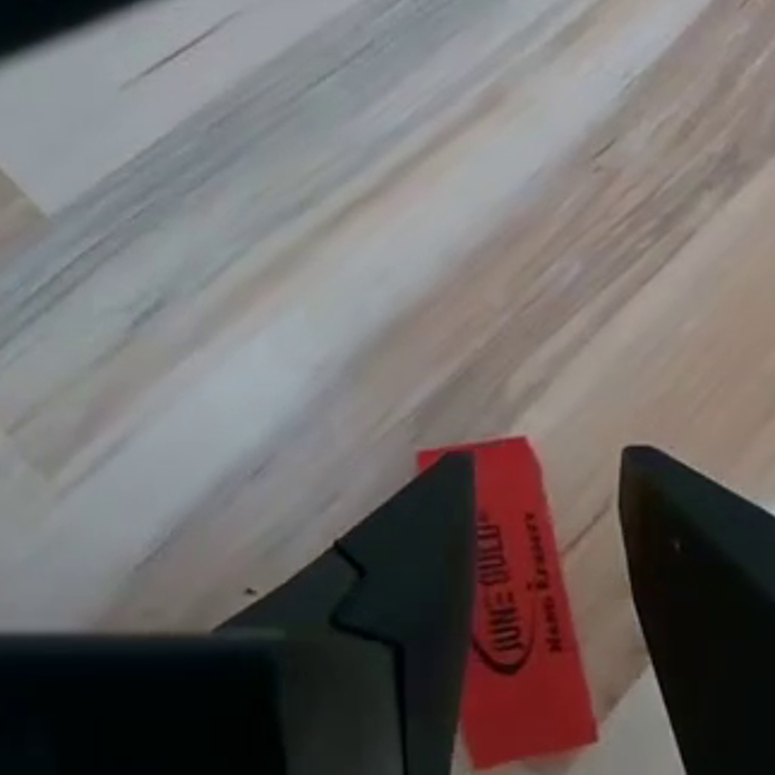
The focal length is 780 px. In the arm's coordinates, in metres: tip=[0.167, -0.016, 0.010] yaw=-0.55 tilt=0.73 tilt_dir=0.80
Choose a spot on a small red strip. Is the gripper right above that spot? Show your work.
Small red strip: pixel (514, 596)
Where the gripper would land: (518, 510)
Gap right in the image ≈ -0.001 m
Gap up in the image ≈ -0.014 m
Image right, in the arm's axes = (cos(yaw), sin(yaw)) = (cos(-0.55), sin(-0.55)) = (0.853, -0.523)
Image up, in the arm's axes = (-sin(yaw), cos(yaw)) = (0.523, 0.853)
Move = gap right × image right + gap up × image up = -0.001 × (0.853, -0.523) + (-0.014) × (0.523, 0.853) = (-0.008, -0.011) m
Goal = tip + move = (0.167, -0.016) + (-0.008, -0.011) = (0.159, -0.027) m
Distance to move = √((-0.008)² + (-0.011)²) = 0.014 m
Lined up (within 0.02 m)? 0.014 < 0.02, so yes
